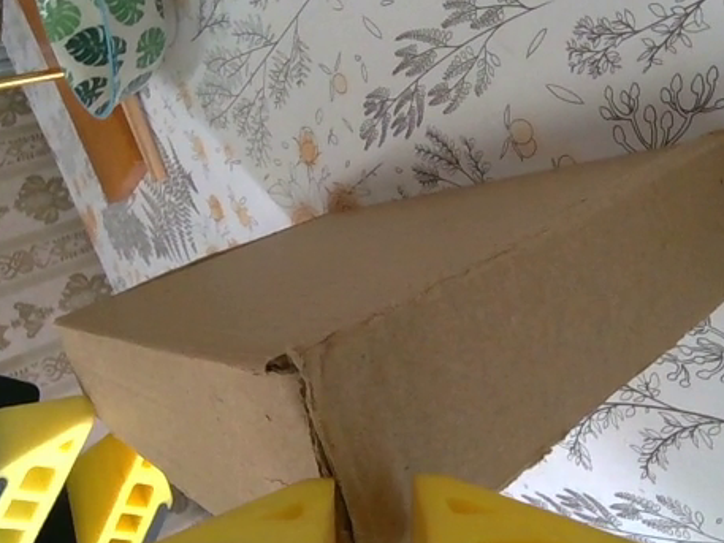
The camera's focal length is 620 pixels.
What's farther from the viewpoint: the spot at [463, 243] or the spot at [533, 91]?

the spot at [533, 91]

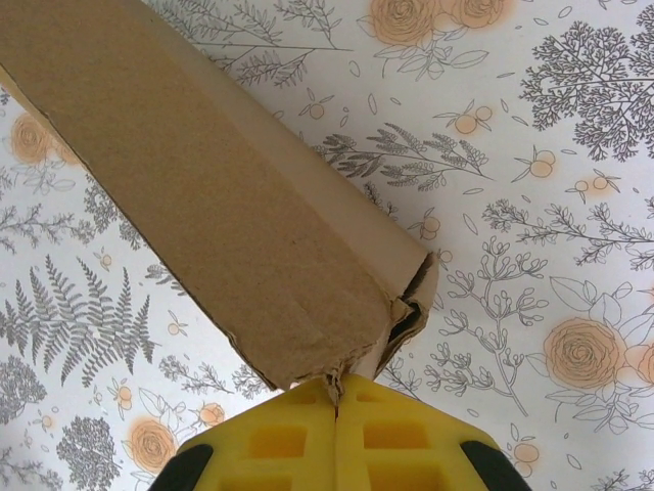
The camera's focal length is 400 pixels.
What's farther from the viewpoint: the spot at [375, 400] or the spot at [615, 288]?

the spot at [615, 288]

